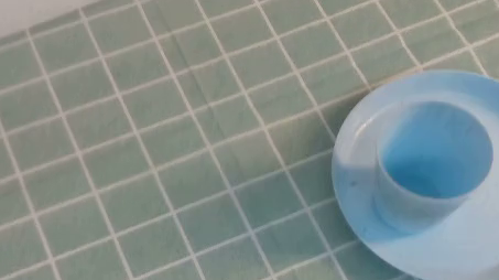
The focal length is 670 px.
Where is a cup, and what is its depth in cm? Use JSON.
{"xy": [434, 153], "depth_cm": 49.2}
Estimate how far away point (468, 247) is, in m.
0.507
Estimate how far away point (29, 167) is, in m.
0.540
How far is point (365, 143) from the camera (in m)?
0.541
